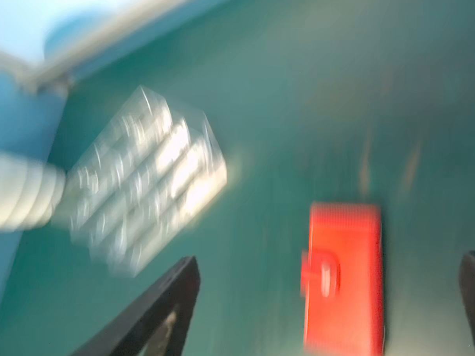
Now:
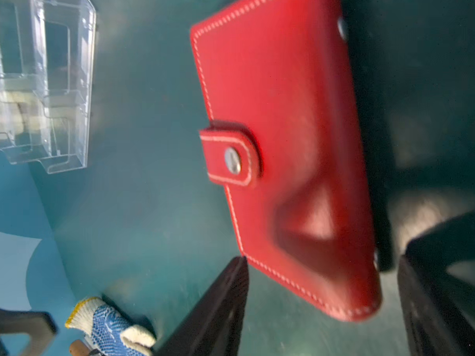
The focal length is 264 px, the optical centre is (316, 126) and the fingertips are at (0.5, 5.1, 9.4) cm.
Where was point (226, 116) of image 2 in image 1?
[324, 247]
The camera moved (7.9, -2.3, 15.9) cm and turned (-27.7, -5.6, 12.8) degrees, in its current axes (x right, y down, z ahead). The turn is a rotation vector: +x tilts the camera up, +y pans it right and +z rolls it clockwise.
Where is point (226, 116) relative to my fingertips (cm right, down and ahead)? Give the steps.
In image 1: (324, 247)
Lens distortion: small
Without the rotation = (324, 247) rotated by (27.7, 5.6, -12.8) degrees = (359, 106)
Parallax in x = 359 - 226 = 133 px
Pixels from centre = 359 - 316 = 43 px
Depth = (focal length * move right - pixels from centre * move ahead) / parallax = (264 * 7.9 - 43 * 15.9) / 133 = (2085.6 - 683.7) / 133 = 1401.9 / 133 = 10.5 cm
Right of the camera = (x - centre x) * depth / focal length = (226 - 316) * 10.5 / 264 = -3.6 cm
Down from the camera = (y - centre y) * depth / focal length = (116 - 126) * 10.5 / 264 = -0.4 cm
From the fingertips = (right, down, depth) - fingertips = (-3.6, -0.4, 10.5) - (0.5, 5.1, 9.4) = (-4.1, -5.5, 1.1) cm
Between the fingers? no
